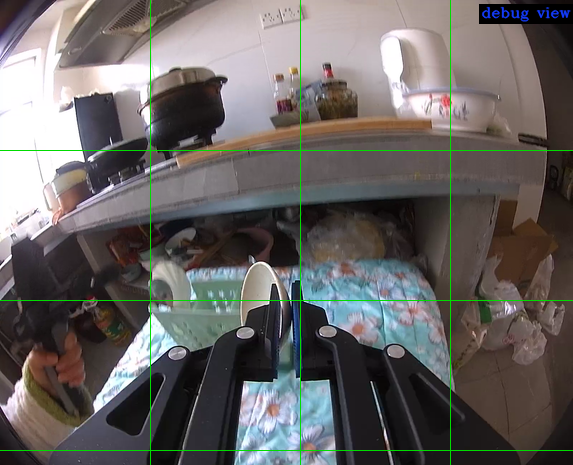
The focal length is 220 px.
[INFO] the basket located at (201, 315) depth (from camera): 0.25 metres
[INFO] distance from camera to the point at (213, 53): 0.68 metres
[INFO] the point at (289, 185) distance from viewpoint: 0.33 metres
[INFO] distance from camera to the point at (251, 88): 0.75 metres
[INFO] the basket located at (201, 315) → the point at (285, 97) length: 0.78 metres
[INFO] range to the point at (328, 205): 0.65 metres
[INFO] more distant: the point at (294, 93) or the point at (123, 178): the point at (294, 93)
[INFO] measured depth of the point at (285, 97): 0.70 metres
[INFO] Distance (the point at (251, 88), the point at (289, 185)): 0.69 metres
